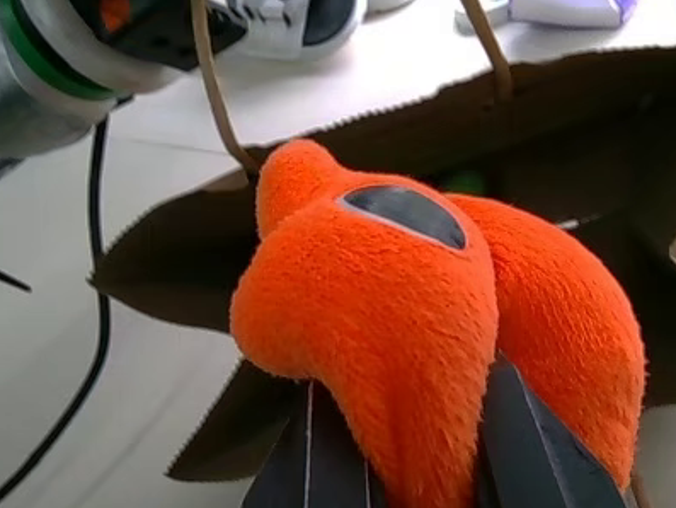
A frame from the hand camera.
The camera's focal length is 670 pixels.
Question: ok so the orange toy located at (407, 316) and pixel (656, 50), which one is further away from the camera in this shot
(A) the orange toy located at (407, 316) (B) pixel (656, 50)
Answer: B

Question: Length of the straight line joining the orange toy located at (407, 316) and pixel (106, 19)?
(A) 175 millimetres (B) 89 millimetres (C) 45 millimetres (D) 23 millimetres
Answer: A

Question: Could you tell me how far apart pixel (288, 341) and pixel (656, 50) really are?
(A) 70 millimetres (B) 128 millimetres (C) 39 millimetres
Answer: B

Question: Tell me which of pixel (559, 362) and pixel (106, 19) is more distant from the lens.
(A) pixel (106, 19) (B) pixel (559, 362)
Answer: A

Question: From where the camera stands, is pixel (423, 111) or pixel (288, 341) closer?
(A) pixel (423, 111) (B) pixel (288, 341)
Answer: B

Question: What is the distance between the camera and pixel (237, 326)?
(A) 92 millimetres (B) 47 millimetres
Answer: A

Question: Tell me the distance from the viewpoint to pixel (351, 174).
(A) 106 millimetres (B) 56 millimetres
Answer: A

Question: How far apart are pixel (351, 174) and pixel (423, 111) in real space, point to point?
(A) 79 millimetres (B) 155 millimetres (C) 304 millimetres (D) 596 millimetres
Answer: A

